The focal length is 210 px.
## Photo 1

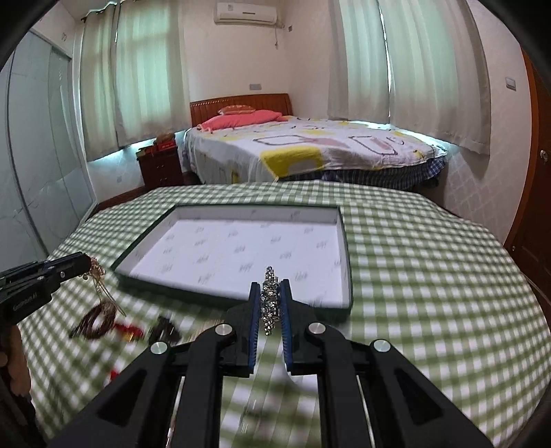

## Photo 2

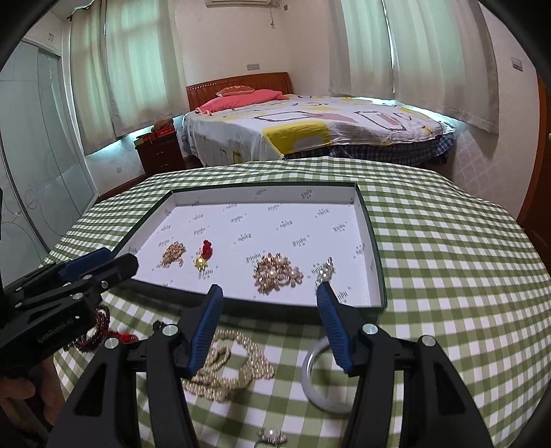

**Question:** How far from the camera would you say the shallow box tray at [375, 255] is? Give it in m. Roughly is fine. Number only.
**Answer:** 0.19

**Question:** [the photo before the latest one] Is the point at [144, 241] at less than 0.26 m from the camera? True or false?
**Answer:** false

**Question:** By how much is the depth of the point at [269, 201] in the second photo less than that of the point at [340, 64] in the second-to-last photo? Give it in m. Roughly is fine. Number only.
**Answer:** 1.12

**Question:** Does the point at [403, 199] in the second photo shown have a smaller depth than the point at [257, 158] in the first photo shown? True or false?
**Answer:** true

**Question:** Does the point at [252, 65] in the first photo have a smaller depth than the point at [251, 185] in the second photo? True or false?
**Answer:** false

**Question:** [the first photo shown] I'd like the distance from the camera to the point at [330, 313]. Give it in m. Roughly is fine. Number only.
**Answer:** 0.19

